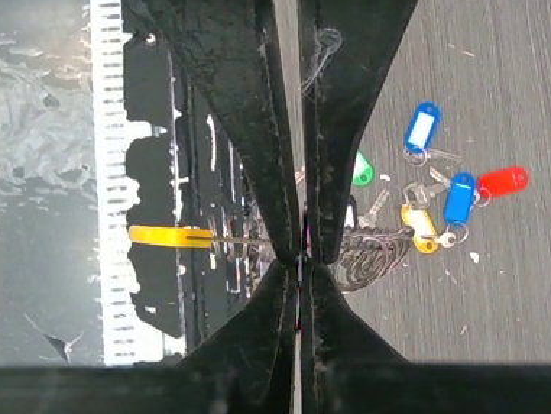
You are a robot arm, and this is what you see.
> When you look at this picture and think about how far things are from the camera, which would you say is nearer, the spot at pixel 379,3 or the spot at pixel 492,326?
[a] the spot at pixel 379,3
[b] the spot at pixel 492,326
[a]
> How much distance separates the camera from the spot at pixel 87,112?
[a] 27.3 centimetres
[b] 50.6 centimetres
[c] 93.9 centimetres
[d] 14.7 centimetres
[b]
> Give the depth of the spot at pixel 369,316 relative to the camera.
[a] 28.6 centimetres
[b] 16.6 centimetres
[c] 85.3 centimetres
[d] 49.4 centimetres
[d]
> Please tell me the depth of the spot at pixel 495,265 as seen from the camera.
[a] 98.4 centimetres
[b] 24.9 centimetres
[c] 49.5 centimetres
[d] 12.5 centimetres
[c]
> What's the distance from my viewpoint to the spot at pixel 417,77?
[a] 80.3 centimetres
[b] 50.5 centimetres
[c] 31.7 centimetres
[b]
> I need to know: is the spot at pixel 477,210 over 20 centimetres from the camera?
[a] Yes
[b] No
[a]
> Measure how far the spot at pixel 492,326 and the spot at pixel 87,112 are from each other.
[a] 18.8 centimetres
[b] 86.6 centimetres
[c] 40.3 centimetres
[c]
